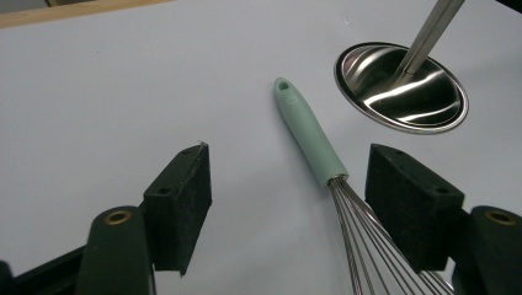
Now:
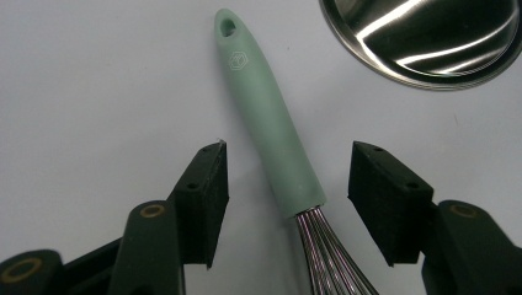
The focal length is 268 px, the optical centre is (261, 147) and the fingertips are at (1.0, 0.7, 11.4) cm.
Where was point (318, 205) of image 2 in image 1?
[343, 174]
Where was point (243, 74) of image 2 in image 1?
[294, 106]
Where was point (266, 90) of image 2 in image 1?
[309, 115]
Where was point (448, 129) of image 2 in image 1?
[426, 156]
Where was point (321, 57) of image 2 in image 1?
[340, 110]
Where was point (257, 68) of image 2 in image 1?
[303, 105]
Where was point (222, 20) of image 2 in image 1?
[279, 82]
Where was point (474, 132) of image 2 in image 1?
[444, 159]
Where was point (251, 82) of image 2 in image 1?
[300, 111]
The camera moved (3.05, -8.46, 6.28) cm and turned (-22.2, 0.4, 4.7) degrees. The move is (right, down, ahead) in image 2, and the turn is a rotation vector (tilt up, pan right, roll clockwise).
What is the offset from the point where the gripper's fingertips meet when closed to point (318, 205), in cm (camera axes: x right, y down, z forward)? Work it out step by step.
Same point in image 1: (343, 174)
Lens distortion: small
Corrected for the turn = (343, 174) rotated by (22.2, -0.4, -4.7) degrees = (342, 61)
Shift in y = 61 − 205 = -144 px
Pixels from centre = 61 − 147 = -86 px
Depth = (focal length × move down − pixels from centre × move ahead) ÷ shift = (268 × (-8.46) − (-86) × 6.28) ÷ (-144) = (-2267.28 − (-540.08)) ÷ (-144) = -1727.2 ÷ (-144) = 12.0 cm
Right of the camera = (x − centre x) × depth ÷ focal length = (318 − 261) × 12.0 ÷ 268 = 2.6 cm
Down from the camera = (y − centre y) × depth ÷ focal length = (205 − 147) × 12.0 ÷ 268 = 2.6 cm
From the fingertips = (right, down, depth) − fingertips = (2.6, 2.6, 12.0) − (1.0, 0.7, 11.4) = (1.6, 1.9, 0.6) cm
If I closed now, would that point be between the fingertips? no
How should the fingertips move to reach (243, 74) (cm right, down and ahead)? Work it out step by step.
Same point in image 1: (294, 106)
Lens distortion: small
Corrected for the turn = (294, 106) rotated by (22.2, -0.4, -4.7) degrees = (288, -16)
Shift in y = -16 − 74 = -90 px
Pixels from centre = -16 − 147 = -163 px
Depth = (focal length × move down − pixels from centre × move ahead) ÷ shift = (268 × (-8.46) − (-163) × 6.28) ÷ (-90) = (-2267.28 − (-1023.64)) ÷ (-90) = -1243.64 ÷ (-90) = 13.8 cm
Right of the camera = (x − centre x) × depth ÷ focal length = (243 − 261) × 13.8 ÷ 268 = -0.9 cm
Down from the camera = (y − centre y) × depth ÷ focal length = (74 − 147) × 13.8 ÷ 268 = -3.8 cm
From the fingertips = (right, down, depth) − fingertips = (-0.9, -3.8, 13.8) − (1.0, 0.7, 11.4) = (-1.9, -4.5, 2.4) cm
If I closed now, would that point be between the fingertips? no
